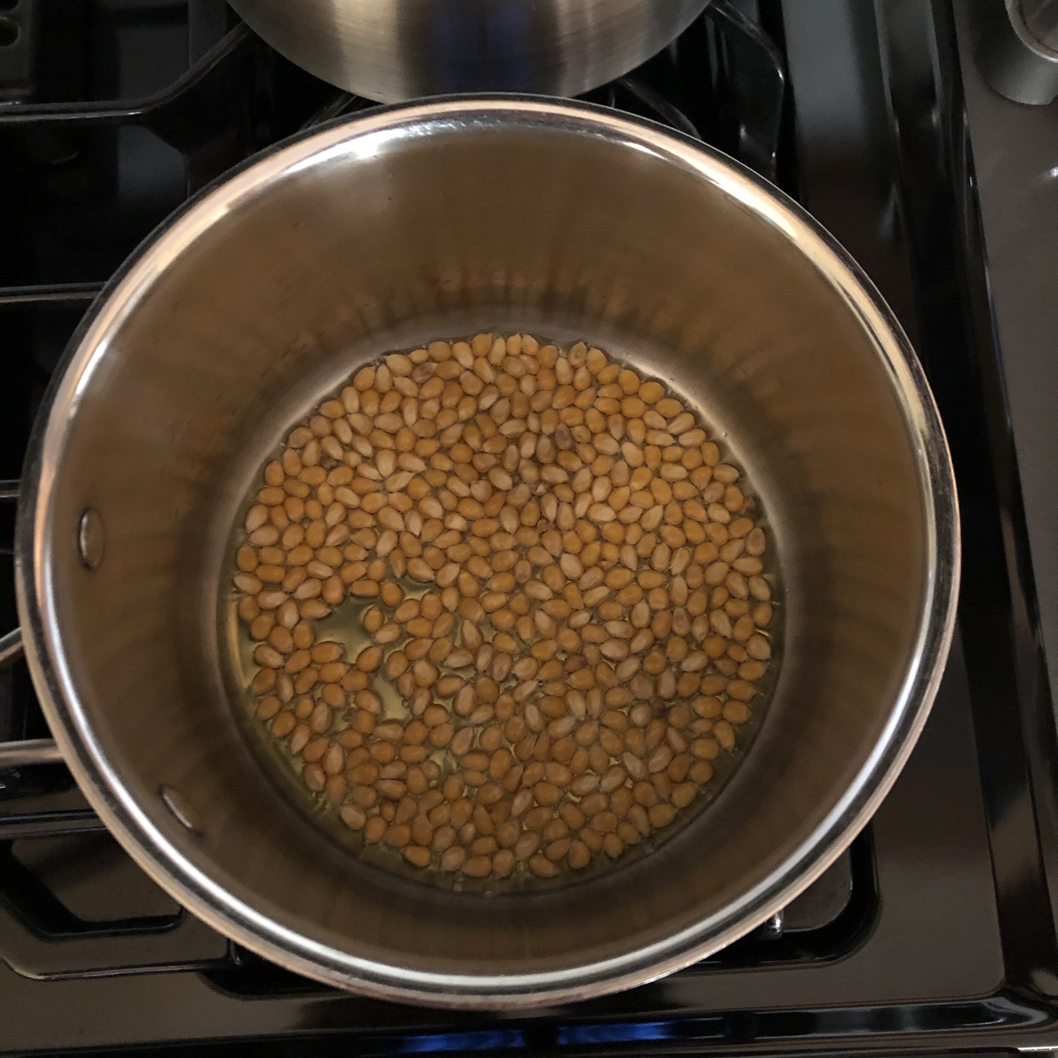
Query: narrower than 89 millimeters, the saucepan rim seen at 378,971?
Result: No.
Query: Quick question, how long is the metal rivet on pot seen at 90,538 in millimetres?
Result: 13 millimeters.
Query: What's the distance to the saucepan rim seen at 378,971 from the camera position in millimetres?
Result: 284 millimeters.
